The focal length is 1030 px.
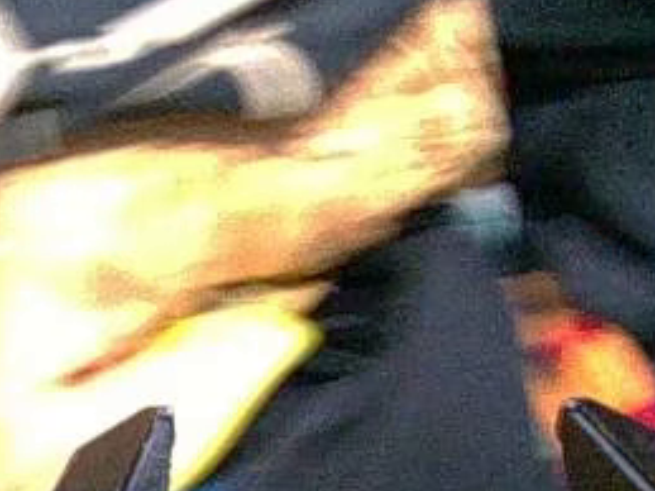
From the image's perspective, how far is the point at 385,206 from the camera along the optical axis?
0.229m

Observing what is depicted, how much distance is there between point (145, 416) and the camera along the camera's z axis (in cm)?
10.5

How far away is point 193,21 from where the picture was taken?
18.7 cm

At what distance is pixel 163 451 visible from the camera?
102mm

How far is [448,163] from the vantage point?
0.242 m

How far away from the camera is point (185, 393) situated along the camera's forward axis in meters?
0.182
